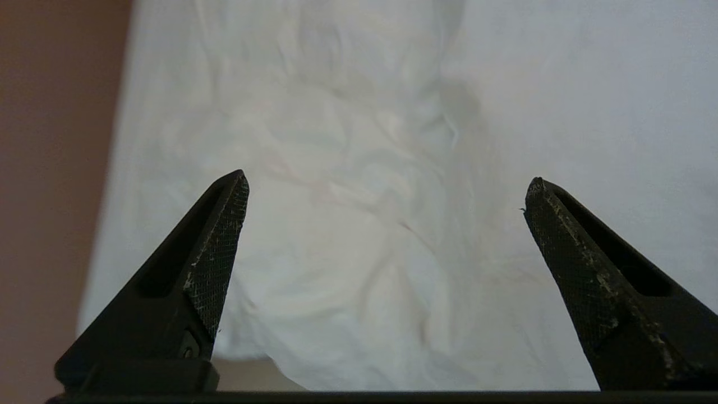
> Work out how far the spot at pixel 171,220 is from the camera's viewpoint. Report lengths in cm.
It's 71.9 cm away.
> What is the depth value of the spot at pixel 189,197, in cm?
About 68.8 cm from the camera.
